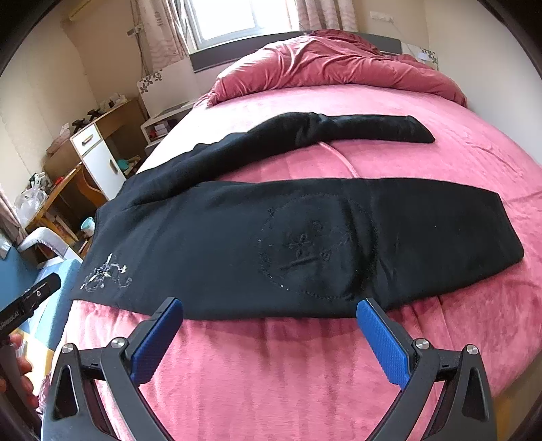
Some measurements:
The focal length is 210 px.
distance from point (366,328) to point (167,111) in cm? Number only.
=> 189.5
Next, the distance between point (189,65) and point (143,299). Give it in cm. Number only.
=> 183.1
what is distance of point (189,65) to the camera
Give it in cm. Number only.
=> 117.7
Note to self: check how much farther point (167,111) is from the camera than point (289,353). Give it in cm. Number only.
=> 118.7
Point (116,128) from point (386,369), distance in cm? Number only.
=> 228.0
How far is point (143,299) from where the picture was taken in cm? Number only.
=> 21.4
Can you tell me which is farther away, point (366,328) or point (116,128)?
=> point (116,128)
